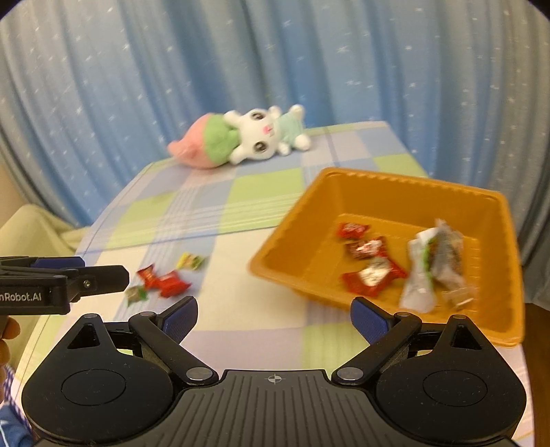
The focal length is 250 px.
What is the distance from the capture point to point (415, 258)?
10.60 inches

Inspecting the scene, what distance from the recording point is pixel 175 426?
3.9 cm

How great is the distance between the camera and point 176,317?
101mm

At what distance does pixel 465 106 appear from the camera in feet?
1.80

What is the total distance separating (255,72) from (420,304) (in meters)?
0.70

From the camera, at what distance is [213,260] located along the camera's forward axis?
38.1 centimetres

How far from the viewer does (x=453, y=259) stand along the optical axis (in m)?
0.24

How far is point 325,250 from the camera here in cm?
34.0

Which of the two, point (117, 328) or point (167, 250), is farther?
point (167, 250)

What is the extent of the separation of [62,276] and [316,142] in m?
0.60

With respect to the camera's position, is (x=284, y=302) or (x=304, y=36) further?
(x=304, y=36)

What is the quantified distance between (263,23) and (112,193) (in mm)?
924

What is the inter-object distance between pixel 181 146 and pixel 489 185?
1203mm

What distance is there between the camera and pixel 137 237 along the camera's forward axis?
1.595 ft

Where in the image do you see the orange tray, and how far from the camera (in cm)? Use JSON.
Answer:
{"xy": [395, 193], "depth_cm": 32.3}

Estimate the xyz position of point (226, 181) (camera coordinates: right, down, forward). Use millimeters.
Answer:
(-101, -127, 556)

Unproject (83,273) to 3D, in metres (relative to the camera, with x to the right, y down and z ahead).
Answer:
(-0.125, 0.023, 0.137)

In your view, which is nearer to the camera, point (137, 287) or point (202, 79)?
point (137, 287)
